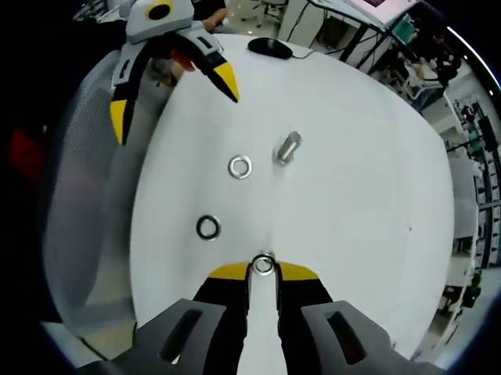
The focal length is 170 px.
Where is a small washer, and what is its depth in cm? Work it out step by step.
Pixel: (240, 158)
Edge pixels: (228, 167), (252, 167)
Span in pixels = 252 - 228 = 24 px
Real span ≈ 3.5 cm
Distance = focal length × real span / span in pixels = 170 × 3.5 / 24 = 24.8 cm
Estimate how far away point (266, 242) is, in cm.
22.7
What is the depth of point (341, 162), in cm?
26.8
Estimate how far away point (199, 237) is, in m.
0.216
